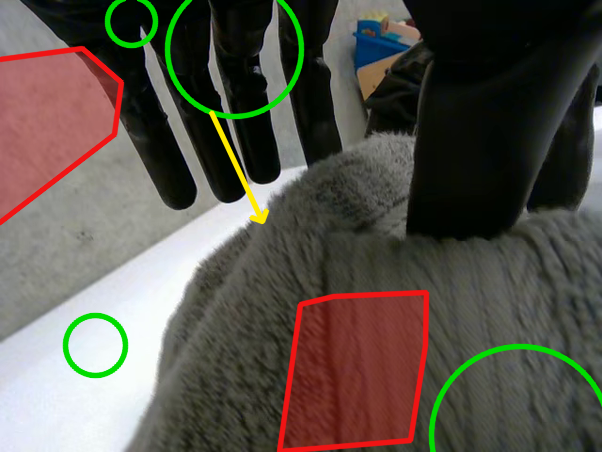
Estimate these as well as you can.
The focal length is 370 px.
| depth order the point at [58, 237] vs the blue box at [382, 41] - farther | The blue box at [382, 41]. |
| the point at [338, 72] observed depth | 47.0in. |
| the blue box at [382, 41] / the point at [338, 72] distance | 6.4in. |
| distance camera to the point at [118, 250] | 24.6in. |
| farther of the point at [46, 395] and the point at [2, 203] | The point at [2, 203]. |
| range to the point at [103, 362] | 13.3in. |
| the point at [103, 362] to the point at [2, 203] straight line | 12.8in. |
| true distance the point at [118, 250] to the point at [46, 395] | 13.1in. |
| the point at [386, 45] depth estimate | 45.2in. |
